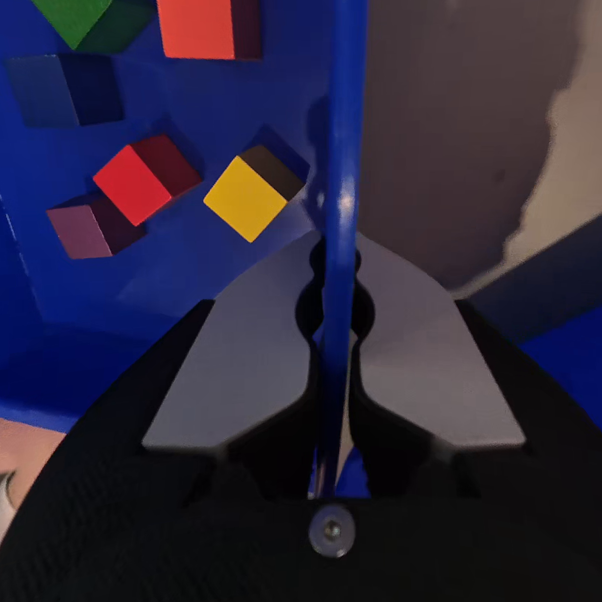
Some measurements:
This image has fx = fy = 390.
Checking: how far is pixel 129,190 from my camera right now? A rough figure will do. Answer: approximately 6 inches
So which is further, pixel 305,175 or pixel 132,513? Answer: pixel 305,175
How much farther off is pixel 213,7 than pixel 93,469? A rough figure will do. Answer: approximately 2 inches
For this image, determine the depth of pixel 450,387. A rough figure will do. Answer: approximately 3 inches
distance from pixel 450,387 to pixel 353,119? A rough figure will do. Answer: approximately 2 inches
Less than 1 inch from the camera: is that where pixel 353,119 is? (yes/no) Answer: no
